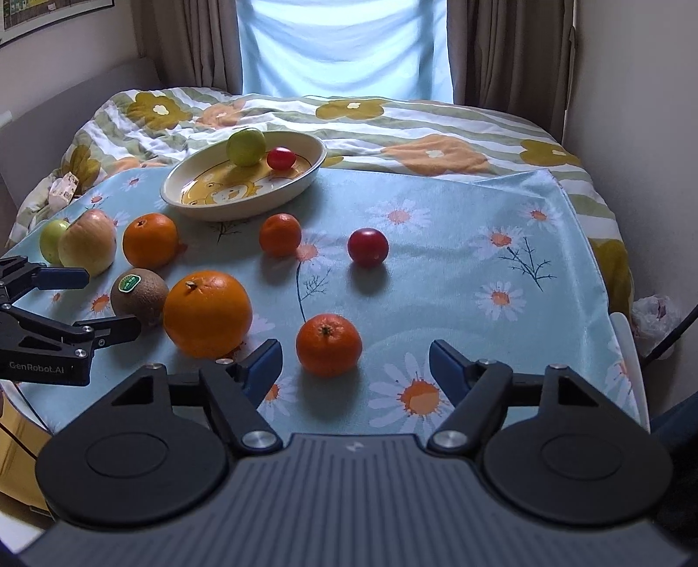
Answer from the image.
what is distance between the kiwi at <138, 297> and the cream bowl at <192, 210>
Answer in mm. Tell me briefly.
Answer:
My estimate is 112 mm.
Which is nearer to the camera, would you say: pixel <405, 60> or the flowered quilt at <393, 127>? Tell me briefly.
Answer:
The nearer one is the flowered quilt at <393, 127>.
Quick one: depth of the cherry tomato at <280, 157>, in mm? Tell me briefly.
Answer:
It's 366 mm away.
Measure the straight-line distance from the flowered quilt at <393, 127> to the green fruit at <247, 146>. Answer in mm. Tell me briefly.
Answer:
Roughly 728 mm in a straight line.
